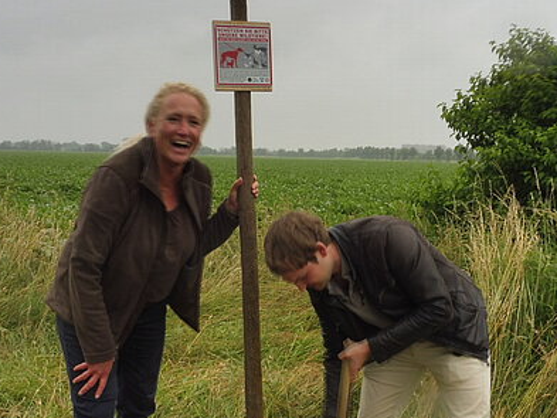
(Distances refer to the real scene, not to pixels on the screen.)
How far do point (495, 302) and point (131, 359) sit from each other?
84.2 inches

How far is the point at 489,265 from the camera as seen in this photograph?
401 cm

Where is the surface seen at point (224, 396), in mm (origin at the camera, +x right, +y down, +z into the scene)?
(-361, 1252, 4196)

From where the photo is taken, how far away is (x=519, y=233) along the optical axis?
4.21 metres

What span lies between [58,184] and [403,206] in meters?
20.6

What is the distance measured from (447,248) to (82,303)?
3.66 metres

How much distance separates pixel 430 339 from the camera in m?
2.30

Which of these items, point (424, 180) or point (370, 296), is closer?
point (370, 296)

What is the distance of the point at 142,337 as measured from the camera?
2761 mm

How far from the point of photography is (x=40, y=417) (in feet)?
12.4

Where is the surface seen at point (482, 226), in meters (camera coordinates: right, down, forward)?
(1.48, 0.13, 4.64)

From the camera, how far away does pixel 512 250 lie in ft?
13.4

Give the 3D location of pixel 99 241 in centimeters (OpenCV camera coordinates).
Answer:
(-65, 12, 234)

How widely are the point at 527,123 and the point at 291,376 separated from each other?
323 centimetres

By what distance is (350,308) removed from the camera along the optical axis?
92.2 inches

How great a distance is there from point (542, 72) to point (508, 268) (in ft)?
9.69

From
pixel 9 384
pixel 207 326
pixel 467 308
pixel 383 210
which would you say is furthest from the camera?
pixel 383 210

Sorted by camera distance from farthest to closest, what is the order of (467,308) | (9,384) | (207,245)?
(9,384)
(207,245)
(467,308)

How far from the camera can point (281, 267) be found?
218 centimetres

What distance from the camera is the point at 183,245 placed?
8.61 ft

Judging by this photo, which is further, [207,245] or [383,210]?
[383,210]

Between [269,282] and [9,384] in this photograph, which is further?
[269,282]

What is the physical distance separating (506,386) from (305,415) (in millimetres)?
1202
